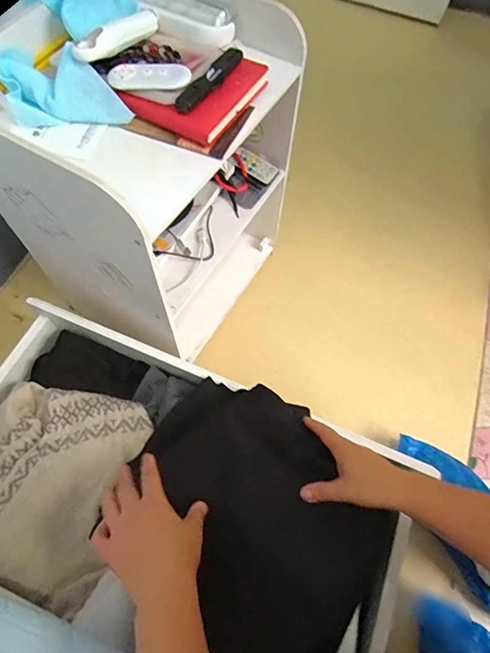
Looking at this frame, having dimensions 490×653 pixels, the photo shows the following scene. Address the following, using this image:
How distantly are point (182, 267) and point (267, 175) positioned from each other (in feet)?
0.733

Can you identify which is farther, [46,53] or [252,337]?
[252,337]

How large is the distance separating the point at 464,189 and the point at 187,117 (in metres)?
0.750

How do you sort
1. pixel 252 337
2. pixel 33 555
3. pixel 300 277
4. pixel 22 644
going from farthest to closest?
pixel 300 277 → pixel 252 337 → pixel 33 555 → pixel 22 644

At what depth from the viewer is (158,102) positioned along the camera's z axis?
45.6 centimetres

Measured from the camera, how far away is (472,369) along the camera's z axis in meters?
0.832

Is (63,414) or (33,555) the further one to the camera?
(63,414)

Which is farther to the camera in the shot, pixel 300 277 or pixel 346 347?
pixel 300 277

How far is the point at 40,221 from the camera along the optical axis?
535 mm

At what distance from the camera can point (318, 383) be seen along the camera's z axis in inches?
32.06

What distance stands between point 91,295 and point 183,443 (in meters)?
0.297

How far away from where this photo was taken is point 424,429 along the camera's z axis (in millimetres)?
775

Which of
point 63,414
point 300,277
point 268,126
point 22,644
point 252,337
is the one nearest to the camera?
point 22,644

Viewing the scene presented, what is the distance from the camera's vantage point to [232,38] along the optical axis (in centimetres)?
52.7

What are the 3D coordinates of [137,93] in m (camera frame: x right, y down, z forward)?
(-0.122, -0.265, 0.461)

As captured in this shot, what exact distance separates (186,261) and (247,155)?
224 mm

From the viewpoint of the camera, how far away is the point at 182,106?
448 millimetres

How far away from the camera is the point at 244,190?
26.18 inches

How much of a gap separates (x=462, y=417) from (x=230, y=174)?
0.608 meters

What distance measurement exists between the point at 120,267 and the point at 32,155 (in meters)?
0.160

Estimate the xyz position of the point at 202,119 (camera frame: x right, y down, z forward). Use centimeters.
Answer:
(-4.8, -23.3, 46.1)

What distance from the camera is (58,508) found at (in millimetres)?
534

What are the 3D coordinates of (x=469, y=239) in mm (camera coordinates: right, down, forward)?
(488, -190, 914)
